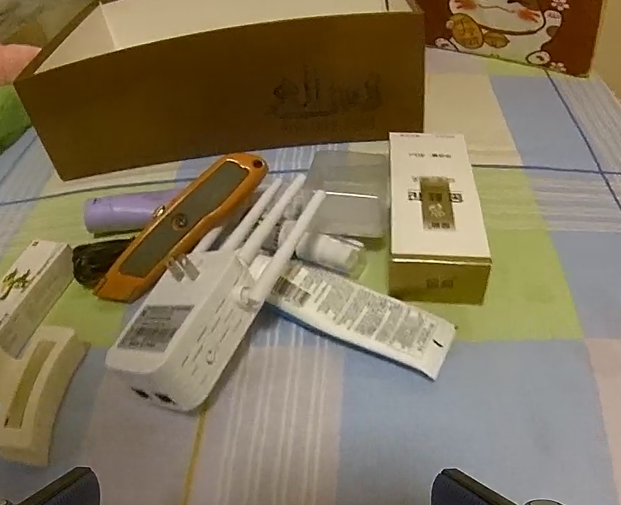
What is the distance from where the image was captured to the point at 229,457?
25.4 centimetres

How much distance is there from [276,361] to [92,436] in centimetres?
11.9

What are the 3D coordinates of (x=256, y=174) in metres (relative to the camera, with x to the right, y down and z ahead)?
(-0.037, -0.055, 0.356)

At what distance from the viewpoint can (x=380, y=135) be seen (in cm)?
42.6

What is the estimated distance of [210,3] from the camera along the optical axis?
0.557 meters

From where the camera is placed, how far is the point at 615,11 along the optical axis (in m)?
0.660

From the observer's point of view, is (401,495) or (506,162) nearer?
(401,495)

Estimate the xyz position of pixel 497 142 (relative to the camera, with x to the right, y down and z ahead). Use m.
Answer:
(0.163, -0.101, 0.423)

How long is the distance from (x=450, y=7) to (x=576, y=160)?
0.779ft

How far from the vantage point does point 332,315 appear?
11.79 inches

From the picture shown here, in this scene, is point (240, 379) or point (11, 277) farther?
point (11, 277)

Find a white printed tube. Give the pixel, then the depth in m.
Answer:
(368,320), 0.297 m

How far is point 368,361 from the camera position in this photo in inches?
11.35

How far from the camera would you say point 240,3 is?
55.9 centimetres

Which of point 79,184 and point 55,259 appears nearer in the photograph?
point 55,259

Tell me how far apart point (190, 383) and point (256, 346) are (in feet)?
0.192

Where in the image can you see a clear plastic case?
(347, 193)

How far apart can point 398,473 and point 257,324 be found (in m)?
0.125

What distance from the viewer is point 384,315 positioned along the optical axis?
299mm
